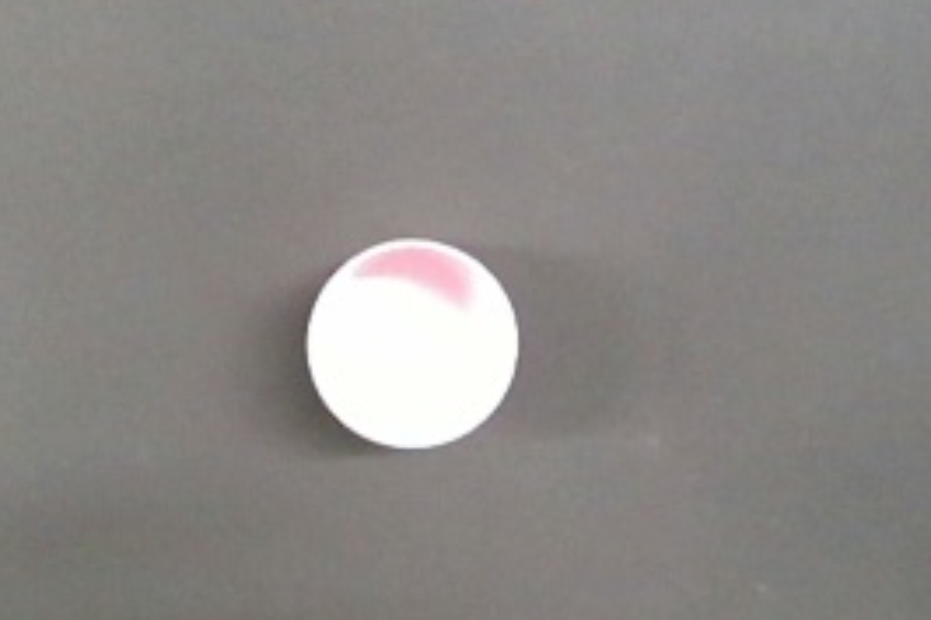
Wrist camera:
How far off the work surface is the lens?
56.5 cm
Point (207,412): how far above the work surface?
0.0 cm
